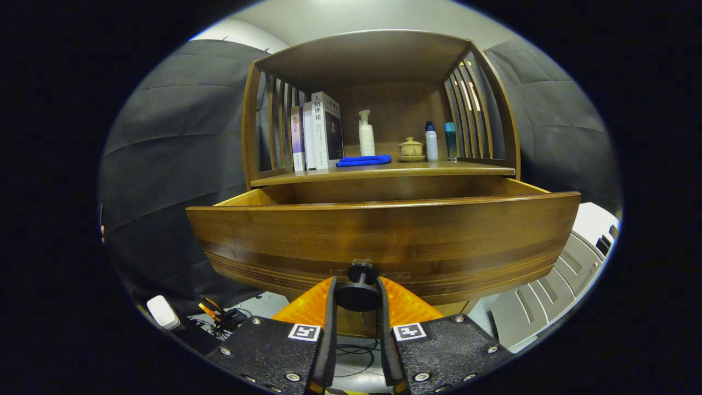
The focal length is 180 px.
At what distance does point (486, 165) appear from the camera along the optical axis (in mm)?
275

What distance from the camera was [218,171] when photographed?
715 millimetres

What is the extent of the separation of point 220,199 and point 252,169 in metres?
0.628

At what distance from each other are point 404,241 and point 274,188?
0.325 m

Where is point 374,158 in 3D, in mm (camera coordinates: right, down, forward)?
(47, -139, 461)

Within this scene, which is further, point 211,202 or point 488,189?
point 211,202

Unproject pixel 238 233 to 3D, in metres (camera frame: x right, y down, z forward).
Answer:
(-0.135, 0.038, 0.172)

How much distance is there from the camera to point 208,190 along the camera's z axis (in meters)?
0.669

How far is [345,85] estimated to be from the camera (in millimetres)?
524

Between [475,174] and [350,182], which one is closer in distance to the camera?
[475,174]

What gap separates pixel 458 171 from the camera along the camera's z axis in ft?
0.827

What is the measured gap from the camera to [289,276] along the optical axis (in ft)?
0.573

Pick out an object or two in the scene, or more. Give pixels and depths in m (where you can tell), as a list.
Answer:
- folded blue cloth (364,161): 0.468 m
- countertop (384,170): 0.281 m
- white box (163,311)
- white pump bottle (366,134): 0.492 m
- small lidded cup (411,149): 0.461 m

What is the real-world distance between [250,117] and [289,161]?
0.209m

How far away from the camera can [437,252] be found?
0.459ft

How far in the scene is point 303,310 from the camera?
0.284 ft

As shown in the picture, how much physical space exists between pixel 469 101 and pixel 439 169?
29.9cm

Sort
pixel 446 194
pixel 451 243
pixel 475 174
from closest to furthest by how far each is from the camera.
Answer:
pixel 451 243 → pixel 475 174 → pixel 446 194
